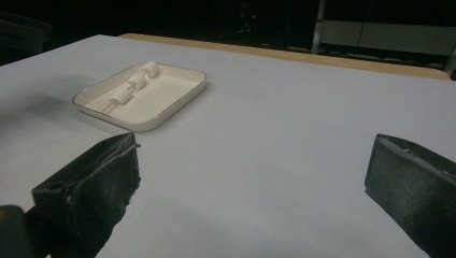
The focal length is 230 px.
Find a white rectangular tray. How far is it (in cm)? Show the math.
Pixel: (171, 88)
Opposite edges: (100, 118), (197, 71)
Apparent size = sqrt((197 - 100)**2 + (118 - 71)**2) = 108 px
Actual size ~ 15.5 cm
Depth = focal length * actual size / apparent size = 230 * 15.5 / 108 = 33.0 cm
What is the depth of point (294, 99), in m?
0.316
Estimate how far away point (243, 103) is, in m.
0.316
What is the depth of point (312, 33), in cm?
163.5
